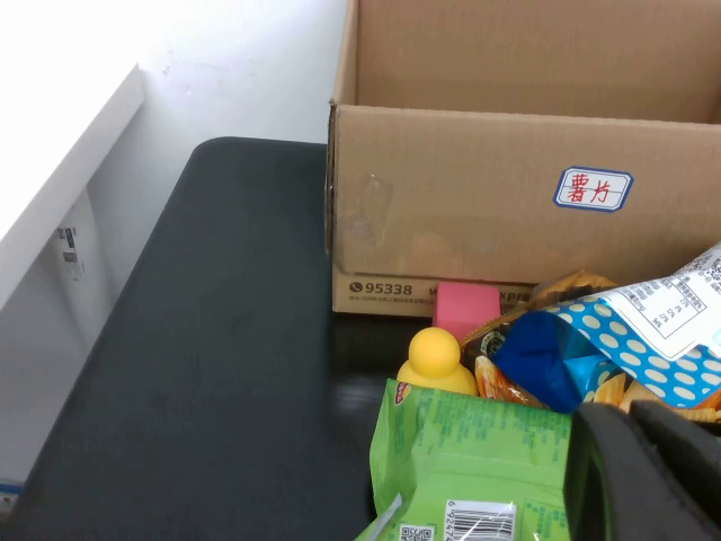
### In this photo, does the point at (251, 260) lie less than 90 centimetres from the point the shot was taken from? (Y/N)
Y

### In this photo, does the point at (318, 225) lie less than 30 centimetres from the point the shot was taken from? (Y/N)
N

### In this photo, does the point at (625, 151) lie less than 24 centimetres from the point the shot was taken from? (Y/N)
N

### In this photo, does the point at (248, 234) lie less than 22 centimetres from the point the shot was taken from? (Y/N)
N

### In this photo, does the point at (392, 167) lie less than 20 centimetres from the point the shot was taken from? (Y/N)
N

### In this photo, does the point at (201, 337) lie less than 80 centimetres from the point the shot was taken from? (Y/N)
Y

